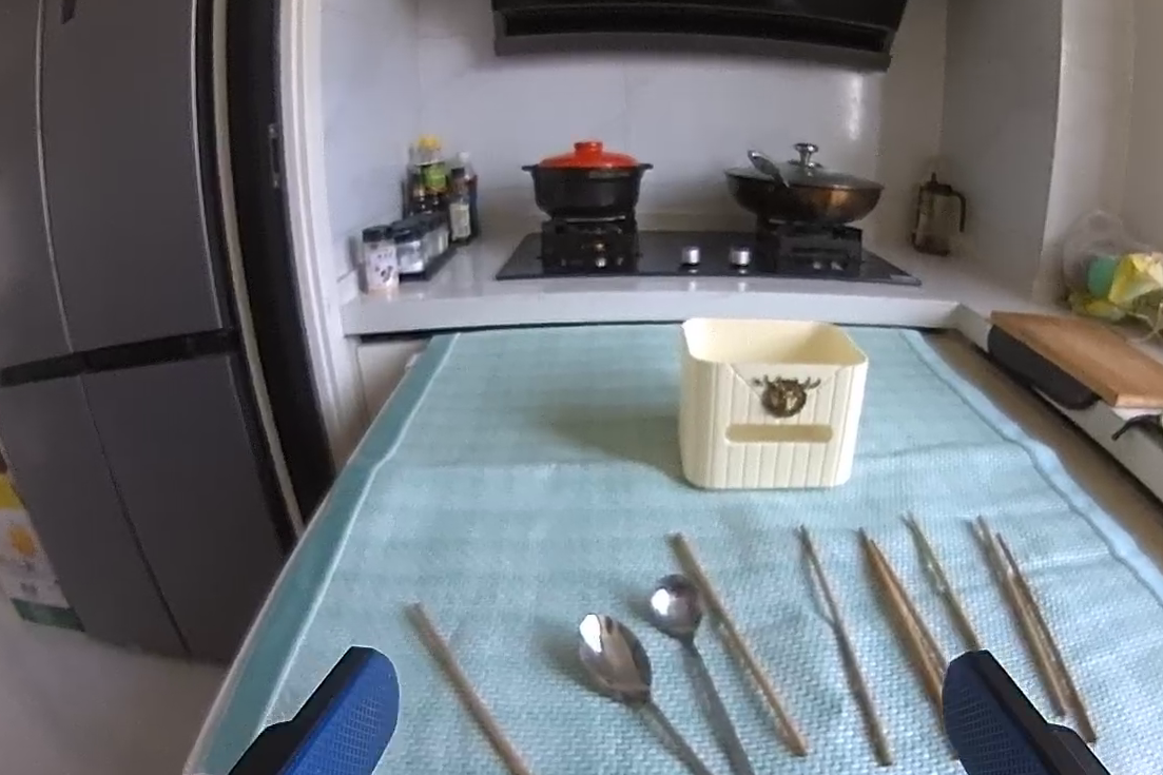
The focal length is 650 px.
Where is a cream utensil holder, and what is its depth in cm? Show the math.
Location: (768, 415)
Edge pixels: (680, 402), (861, 407)
Apparent span = sqrt((861 - 680)^2 + (407 - 402)^2) = 181 px
True span: about 16.4 cm
Depth = focal length * true span / apparent span = 650 * 16.4 / 181 = 58.9 cm
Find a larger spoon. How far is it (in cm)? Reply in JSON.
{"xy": [609, 654], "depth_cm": 40.2}
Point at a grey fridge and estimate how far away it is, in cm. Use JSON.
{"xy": [135, 325], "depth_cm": 85.3}
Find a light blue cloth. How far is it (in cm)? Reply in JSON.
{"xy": [516, 491], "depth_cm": 59.9}
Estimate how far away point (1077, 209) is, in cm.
102.6
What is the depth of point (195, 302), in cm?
84.9
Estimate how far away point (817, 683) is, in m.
0.402
